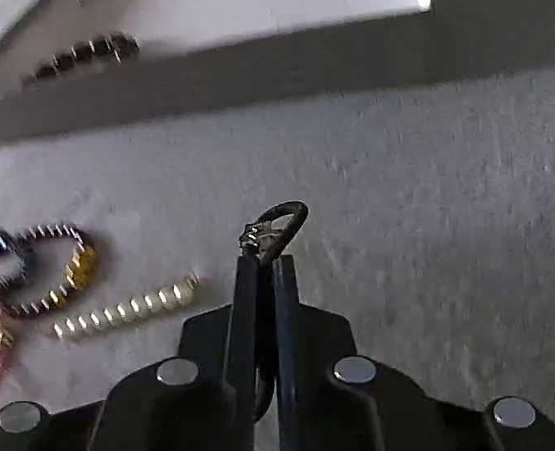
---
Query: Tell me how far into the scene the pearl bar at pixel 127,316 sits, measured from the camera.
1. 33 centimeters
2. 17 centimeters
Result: 2
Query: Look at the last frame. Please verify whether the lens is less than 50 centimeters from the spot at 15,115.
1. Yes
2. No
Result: 1
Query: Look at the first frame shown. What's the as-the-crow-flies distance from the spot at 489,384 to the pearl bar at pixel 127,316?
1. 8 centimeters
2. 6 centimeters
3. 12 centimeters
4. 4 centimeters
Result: 3
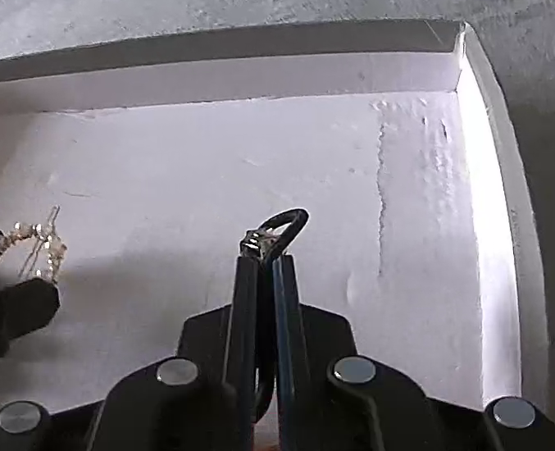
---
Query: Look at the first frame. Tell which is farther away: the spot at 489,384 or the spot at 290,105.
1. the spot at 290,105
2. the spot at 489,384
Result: 1
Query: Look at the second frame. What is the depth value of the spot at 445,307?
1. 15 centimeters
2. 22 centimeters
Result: 1
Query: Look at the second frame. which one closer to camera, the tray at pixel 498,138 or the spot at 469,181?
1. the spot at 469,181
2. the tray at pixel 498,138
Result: 2
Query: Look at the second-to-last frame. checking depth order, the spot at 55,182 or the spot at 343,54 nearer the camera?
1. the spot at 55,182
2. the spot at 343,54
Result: 2
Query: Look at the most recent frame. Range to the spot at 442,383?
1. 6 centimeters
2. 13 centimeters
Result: 2
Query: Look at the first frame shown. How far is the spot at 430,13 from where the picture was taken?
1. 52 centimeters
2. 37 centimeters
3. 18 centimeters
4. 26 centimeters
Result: 3
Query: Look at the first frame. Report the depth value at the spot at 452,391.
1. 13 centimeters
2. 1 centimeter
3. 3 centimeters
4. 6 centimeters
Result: 1
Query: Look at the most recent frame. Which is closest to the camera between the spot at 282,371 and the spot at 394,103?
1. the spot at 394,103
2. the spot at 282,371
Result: 2
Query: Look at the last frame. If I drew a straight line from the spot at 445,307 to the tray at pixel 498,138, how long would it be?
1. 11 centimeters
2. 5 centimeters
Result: 2
